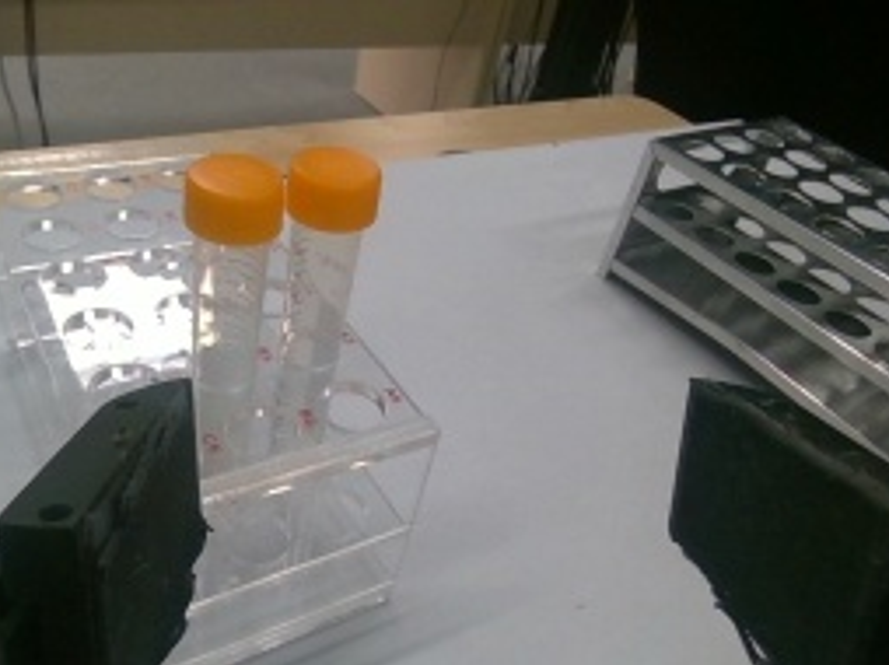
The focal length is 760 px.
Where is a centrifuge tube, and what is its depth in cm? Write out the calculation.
Position in the image: (232, 183)
Opposite edges: (234, 155), (234, 463)
Size in pixels = 463 - 155 = 308 px
Real size ~ 6.6 cm
Depth = focal length * real size / size in pixels = 760 * 6.6 / 308 = 16.3 cm
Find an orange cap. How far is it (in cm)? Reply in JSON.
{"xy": [330, 173], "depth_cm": 16.4}
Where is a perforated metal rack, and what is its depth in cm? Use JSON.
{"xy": [841, 253], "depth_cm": 28.6}
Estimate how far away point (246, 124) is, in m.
2.021
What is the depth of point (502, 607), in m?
0.235
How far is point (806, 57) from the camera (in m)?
1.118
